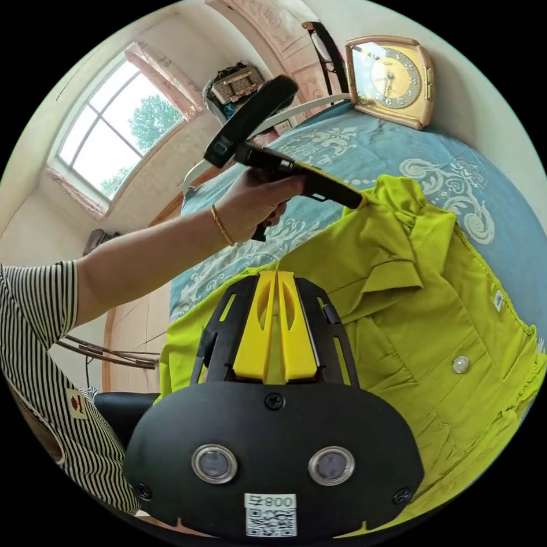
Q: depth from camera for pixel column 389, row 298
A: about 18.1 centimeters
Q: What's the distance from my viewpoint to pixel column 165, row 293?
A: about 171.7 centimeters
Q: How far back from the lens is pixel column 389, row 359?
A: about 15.9 centimeters
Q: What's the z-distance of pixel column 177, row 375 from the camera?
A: about 29.1 centimeters
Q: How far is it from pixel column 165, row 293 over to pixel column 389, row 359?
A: about 214.4 centimeters
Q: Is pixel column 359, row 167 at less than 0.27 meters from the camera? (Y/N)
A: N
